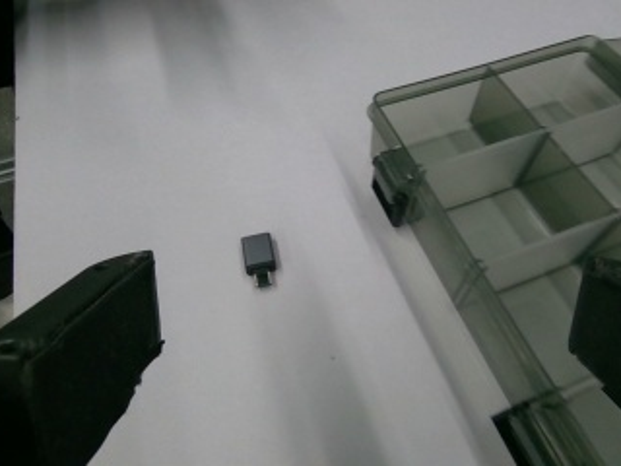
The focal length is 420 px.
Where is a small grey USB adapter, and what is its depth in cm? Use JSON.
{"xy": [257, 243], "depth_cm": 20.2}
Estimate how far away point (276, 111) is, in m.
0.26
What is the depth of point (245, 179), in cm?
23.3
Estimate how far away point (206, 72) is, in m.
0.28
